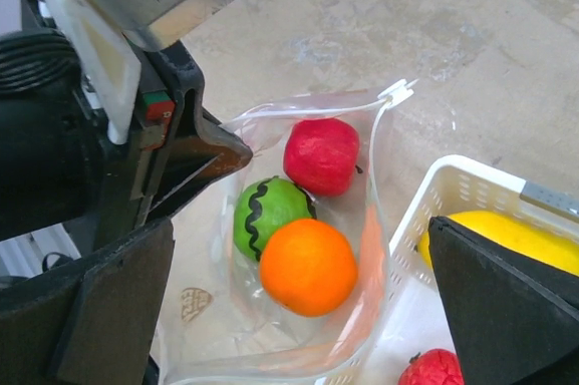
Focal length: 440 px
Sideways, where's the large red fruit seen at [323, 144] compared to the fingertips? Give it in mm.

right by 18 mm

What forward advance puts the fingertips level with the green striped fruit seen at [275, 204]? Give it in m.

0.143 m

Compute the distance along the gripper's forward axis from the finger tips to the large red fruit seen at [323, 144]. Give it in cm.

19.1 cm

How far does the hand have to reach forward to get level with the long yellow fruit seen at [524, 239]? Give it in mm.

89 mm

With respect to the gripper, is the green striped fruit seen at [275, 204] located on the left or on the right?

left

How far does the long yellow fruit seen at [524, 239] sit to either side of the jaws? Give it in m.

right by 0.163 m

